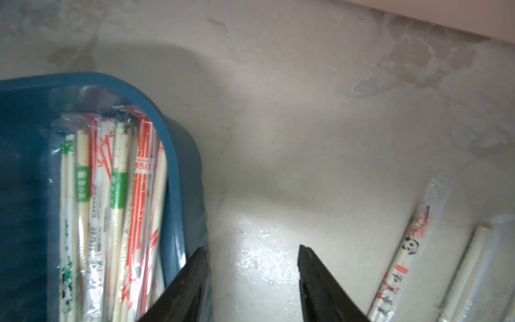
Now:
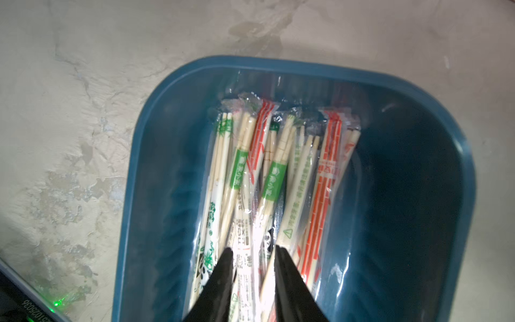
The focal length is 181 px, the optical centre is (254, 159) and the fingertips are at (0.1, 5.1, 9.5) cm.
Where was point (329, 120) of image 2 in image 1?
[139, 118]
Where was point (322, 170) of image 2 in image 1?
[137, 167]
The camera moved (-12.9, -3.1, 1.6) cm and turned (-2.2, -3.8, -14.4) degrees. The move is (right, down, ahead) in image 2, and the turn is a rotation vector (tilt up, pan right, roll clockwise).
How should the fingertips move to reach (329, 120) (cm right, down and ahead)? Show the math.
Match in image 1: (139, 118)
Lens distortion: small
With the camera's turn undone = (139, 118) rotated by (2.2, 3.8, 14.4) degrees = (168, 87)
Parallax in x = 168 - 329 = -161 px
Pixels from centre = 168 - 254 = -86 px
Depth = (focal length * move right - pixels from centre * move ahead) / parallax = (181 * (-12.9) - (-86) * 1.6) / (-161) = (-2334.9 - (-137.6)) / (-161) = -2197.3 / (-161) = 13.6 cm
Right of the camera = (x - centre x) * depth / focal length = (329 - 254) * 13.6 / 181 = 5.6 cm
Down from the camera = (y - centre y) * depth / focal length = (120 - 159) * 13.6 / 181 = -2.9 cm
From the fingertips = (right, down, depth) - fingertips = (5.6, -2.9, 13.6) - (0.1, 5.1, 9.5) = (5.5, -8.0, 4.1) cm
Between the fingers? no
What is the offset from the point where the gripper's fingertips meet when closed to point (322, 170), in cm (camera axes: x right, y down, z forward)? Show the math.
Match in image 1: (137, 167)
Lens distortion: small
With the camera's turn undone = (137, 167) rotated by (2.2, 3.8, 14.4) degrees = (155, 133)
Parallax in x = 155 - 322 = -167 px
Pixels from centre = 155 - 254 = -99 px
Depth = (focal length * move right - pixels from centre * move ahead) / parallax = (181 * (-12.9) - (-99) * 1.6) / (-167) = (-2334.9 - (-158.4)) / (-167) = -2176.5 / (-167) = 13.0 cm
Right of the camera = (x - centre x) * depth / focal length = (322 - 254) * 13.0 / 181 = 4.9 cm
Down from the camera = (y - centre y) * depth / focal length = (170 - 159) * 13.0 / 181 = 0.8 cm
From the fingertips = (right, down, depth) - fingertips = (4.9, 0.8, 13.0) - (0.1, 5.1, 9.5) = (4.8, -4.3, 3.5) cm
Between the fingers? no
